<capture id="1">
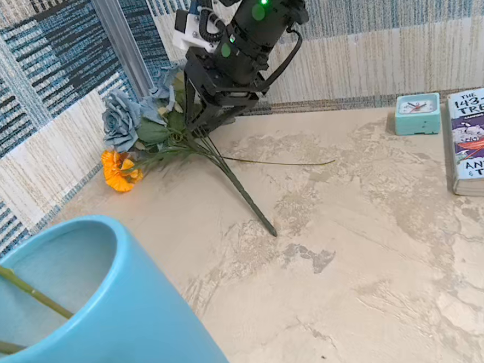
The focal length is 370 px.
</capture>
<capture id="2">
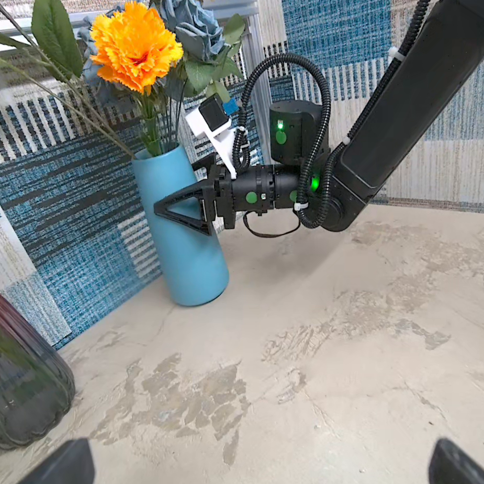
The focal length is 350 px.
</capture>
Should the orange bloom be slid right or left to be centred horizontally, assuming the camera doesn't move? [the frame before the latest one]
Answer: Right
